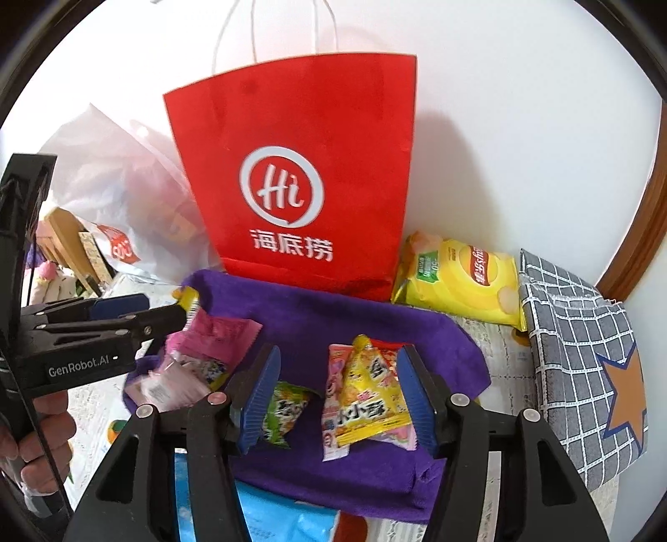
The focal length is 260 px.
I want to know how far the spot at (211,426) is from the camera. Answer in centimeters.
6.1 cm
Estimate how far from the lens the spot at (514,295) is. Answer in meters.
0.275 m
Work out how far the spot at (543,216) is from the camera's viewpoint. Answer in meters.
0.283 m
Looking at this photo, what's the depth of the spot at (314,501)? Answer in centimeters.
14.2 cm
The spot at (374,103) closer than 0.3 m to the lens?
yep
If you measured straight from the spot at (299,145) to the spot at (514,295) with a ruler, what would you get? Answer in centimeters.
30.1 cm
